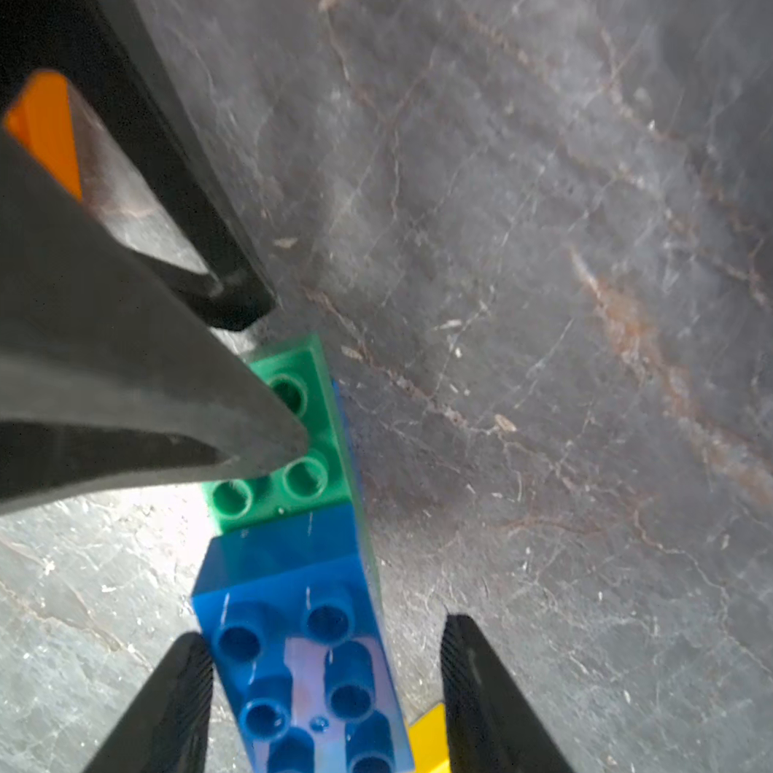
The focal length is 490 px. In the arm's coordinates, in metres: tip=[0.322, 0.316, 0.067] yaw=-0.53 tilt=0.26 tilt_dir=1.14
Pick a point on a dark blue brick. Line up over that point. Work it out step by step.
Dark blue brick: pixel (303, 694)
Spot straight below the gripper: (319, 671)
Offset right in the picture ≈ -0.003 m
Offset up in the picture ≈ -0.002 m
Picture right, in the arm's axes = (cos(yaw), sin(yaw)) = (cos(-0.53), sin(-0.53)) = (0.863, -0.506)
Picture up, in the arm's axes = (-sin(yaw), cos(yaw)) = (0.506, 0.863)
Move = offset right * picture right + offset up * picture up = -0.003 * (0.863, -0.506) + (-0.002) * (0.506, 0.863) = (-0.004, 0.000) m
Target = tip + move = (0.322, 0.316) + (-0.004, 0.000) = (0.318, 0.316) m
Distance to move = sqrt((-0.004)^2 + 0.000^2) = 0.004 m
Lined up before moving (within 0.02 m)? 0.004 < 0.02, so yes
